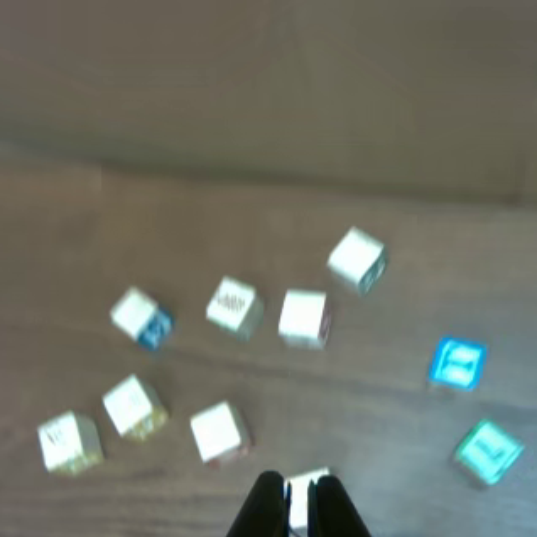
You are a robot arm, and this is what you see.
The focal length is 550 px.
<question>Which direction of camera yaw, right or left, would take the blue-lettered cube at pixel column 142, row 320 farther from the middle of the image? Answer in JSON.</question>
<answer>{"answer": "right"}</answer>
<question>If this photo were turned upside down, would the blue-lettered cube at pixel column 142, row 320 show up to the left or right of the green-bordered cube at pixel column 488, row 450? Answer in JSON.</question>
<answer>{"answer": "right"}</answer>
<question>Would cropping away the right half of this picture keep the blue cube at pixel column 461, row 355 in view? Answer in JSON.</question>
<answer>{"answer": "no"}</answer>
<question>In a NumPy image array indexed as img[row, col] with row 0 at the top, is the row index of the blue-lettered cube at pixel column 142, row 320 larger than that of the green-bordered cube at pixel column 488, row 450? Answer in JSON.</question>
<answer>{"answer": "no"}</answer>
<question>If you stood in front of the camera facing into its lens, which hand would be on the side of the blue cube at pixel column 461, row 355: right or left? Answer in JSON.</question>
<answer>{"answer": "left"}</answer>
